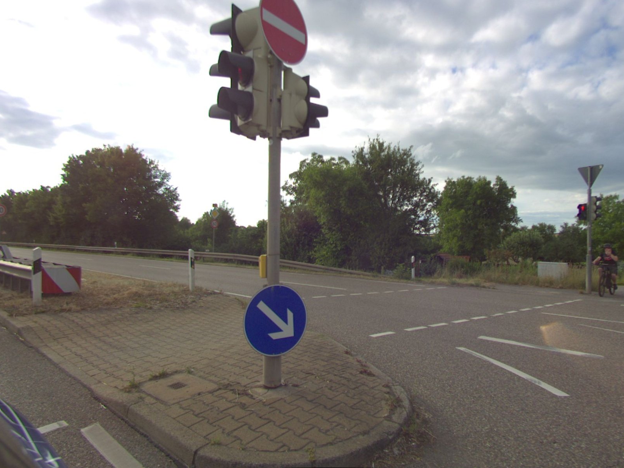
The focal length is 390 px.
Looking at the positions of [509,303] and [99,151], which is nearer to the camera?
[509,303]

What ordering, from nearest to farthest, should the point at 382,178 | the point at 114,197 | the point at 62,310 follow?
the point at 62,310, the point at 382,178, the point at 114,197

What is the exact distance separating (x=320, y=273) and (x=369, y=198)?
4.93 metres

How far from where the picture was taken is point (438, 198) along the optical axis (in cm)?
2021

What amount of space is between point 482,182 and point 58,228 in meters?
62.9

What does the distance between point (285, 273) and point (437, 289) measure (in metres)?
8.94

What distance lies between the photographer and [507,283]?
51.3 feet

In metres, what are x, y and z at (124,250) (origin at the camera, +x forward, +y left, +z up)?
(43.54, 20.46, -1.77)

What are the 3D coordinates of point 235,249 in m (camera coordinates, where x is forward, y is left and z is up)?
(45.64, 8.79, -1.75)

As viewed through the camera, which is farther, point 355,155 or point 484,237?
point 484,237

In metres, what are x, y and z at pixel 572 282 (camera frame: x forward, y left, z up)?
(14.42, -9.98, -1.80)

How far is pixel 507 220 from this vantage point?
50.2m

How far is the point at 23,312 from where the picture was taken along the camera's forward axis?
23.5 feet

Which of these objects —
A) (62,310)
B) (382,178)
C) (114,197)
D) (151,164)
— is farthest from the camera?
(151,164)

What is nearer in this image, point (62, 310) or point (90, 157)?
point (62, 310)

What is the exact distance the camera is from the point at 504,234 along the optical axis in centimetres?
6043

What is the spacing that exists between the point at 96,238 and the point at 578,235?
6663 centimetres

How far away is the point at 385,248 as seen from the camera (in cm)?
2063

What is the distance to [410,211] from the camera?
2232 centimetres

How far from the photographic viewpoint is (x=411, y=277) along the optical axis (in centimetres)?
3537

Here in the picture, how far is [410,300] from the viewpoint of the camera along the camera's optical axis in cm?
1068

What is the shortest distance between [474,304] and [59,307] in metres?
9.41

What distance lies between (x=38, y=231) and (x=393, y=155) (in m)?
72.6
